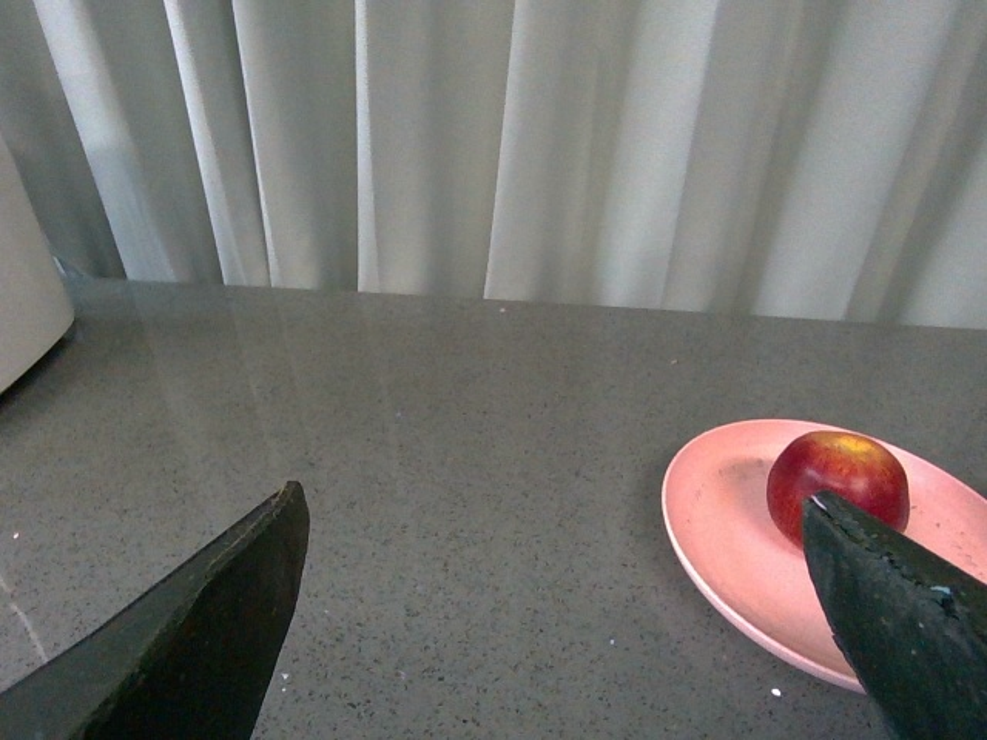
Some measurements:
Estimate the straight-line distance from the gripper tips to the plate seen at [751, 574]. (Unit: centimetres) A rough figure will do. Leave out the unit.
34
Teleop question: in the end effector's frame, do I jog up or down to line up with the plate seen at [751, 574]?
down
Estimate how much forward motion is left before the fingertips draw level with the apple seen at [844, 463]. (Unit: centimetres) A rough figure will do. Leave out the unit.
22
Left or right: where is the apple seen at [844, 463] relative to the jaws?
right
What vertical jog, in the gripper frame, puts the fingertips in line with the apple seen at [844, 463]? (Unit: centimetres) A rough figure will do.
16 down
